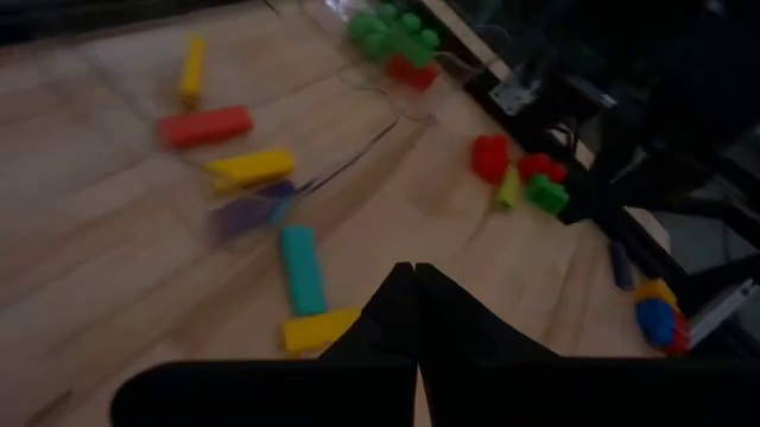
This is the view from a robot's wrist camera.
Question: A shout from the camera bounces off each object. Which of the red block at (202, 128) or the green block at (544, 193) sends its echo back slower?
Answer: the green block

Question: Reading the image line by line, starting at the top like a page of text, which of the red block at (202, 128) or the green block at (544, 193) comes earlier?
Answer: the red block

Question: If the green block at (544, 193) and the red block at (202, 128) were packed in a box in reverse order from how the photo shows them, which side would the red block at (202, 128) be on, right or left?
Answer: right

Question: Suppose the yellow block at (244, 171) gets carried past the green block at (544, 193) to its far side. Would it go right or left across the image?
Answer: right

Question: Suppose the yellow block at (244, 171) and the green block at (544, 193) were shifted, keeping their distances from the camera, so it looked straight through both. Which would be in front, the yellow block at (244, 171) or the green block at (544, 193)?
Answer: the yellow block

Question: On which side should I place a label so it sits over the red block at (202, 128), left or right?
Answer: left

